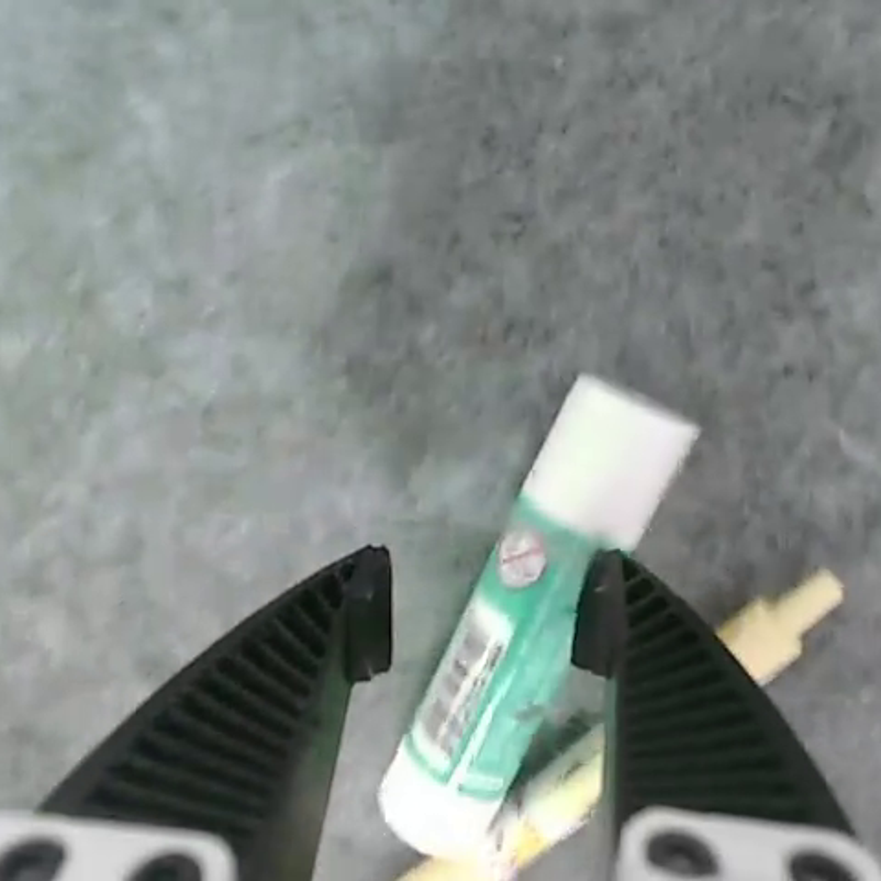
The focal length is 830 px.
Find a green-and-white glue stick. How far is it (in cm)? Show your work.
Pixel: (610, 459)
Opposite edges: (408, 843), (641, 397)
Size in the image = √((641 - 408)² + (843 - 397)²) = 503 px
Real size ≈ 8.6 cm
Depth = focal length · real size / size in the image = 830 · 8.6 / 503 = 14.2 cm
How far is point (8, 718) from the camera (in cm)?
15.7
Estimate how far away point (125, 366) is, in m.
0.143
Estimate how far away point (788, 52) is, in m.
0.128
